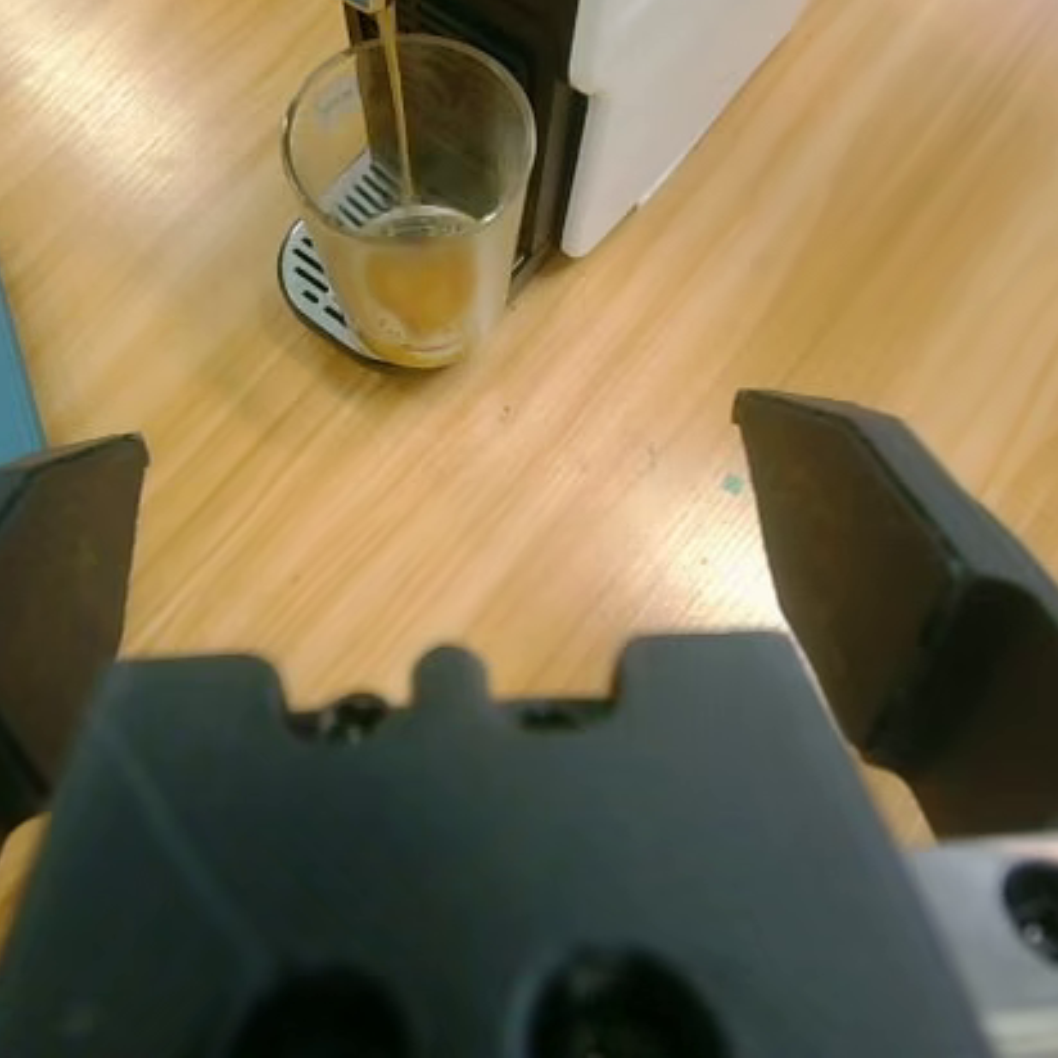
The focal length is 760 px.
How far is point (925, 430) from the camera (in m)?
0.301
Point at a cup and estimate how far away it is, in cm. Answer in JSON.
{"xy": [435, 132], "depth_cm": 25.8}
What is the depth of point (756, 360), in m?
0.312
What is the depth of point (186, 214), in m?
0.339
